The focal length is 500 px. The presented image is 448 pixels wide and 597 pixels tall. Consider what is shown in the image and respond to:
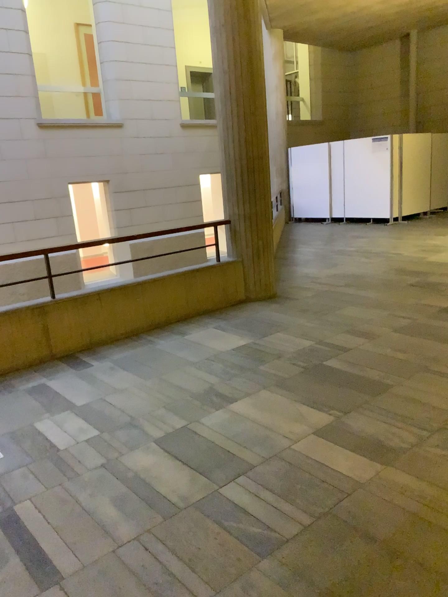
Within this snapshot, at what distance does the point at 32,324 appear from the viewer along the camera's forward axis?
4094 millimetres

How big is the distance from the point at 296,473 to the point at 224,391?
1.05 meters

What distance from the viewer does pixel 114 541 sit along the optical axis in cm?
202

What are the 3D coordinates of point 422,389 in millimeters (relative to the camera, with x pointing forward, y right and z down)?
(3098, 1242, 608)

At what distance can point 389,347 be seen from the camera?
386 centimetres

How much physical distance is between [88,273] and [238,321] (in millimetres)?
1479

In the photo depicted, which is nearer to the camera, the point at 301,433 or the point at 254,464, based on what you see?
the point at 254,464

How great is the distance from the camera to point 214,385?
11.3ft

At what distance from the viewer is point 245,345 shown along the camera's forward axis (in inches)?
165

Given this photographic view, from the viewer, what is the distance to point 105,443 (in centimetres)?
277

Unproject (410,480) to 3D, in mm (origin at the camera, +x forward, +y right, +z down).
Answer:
(2248, 848, 852)

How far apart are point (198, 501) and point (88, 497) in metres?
0.52

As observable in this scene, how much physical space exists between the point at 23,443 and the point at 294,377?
1764 millimetres

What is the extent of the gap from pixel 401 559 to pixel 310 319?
3.01 m

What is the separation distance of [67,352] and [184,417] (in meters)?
1.72

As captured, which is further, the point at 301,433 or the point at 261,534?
the point at 301,433

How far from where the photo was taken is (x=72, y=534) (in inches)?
81.7

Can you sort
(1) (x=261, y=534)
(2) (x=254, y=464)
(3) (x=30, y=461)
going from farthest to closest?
(3) (x=30, y=461) > (2) (x=254, y=464) > (1) (x=261, y=534)

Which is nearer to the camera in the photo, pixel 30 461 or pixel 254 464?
pixel 254 464

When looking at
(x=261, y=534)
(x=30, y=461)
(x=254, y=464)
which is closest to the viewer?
(x=261, y=534)

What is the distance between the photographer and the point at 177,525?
6.80ft

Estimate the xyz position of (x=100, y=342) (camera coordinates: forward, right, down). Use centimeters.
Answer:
(450, -111, 46)

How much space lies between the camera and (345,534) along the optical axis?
1948 millimetres
